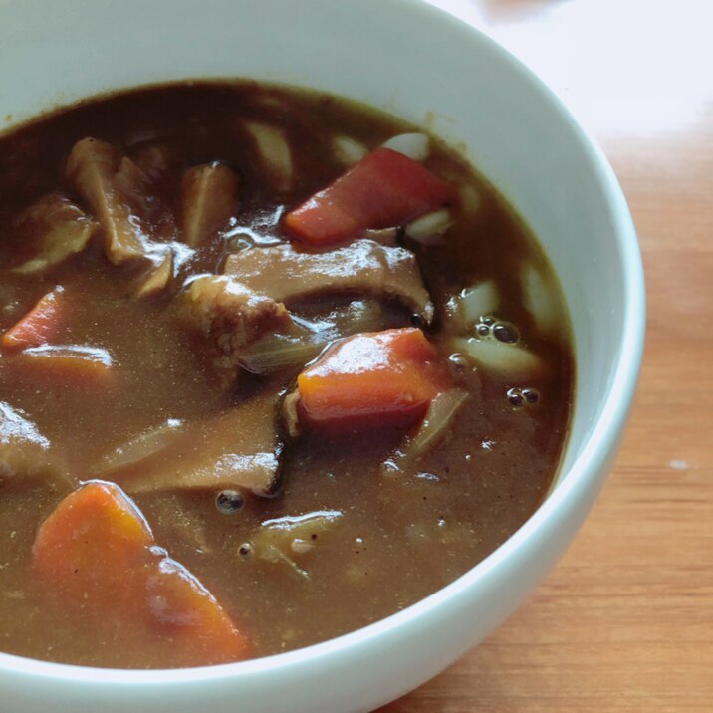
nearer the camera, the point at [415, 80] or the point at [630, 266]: the point at [630, 266]
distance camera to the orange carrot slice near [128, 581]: 24.1 cm
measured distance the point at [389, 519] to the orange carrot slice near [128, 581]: 4.6 cm
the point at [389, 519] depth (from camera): 25.2 cm
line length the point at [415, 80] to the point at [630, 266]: 8.3 cm
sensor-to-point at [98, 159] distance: 30.3 cm
